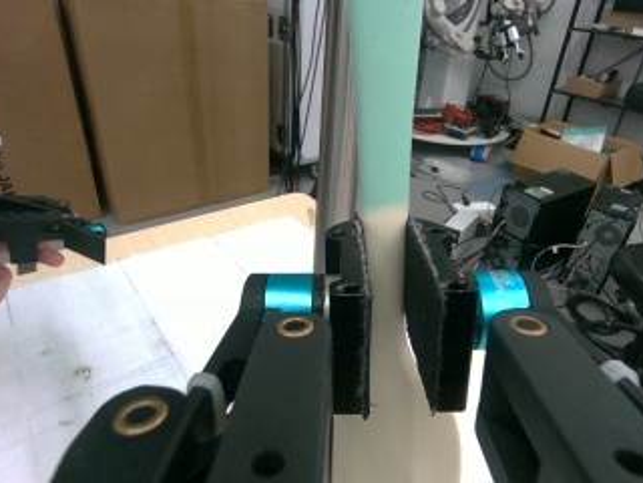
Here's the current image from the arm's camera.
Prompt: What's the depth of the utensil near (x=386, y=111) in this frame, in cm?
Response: Its depth is about 9.3 centimeters.

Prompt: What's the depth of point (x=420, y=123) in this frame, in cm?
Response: The camera is 303.5 centimeters from point (x=420, y=123).

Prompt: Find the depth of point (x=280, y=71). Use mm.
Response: That's 2293 millimeters.

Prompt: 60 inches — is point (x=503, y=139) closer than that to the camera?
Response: no

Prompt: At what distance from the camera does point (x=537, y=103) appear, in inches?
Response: It's about 124.7 inches away.

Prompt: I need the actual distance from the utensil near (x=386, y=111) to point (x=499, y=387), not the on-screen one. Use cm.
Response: 5.8 centimeters or so.

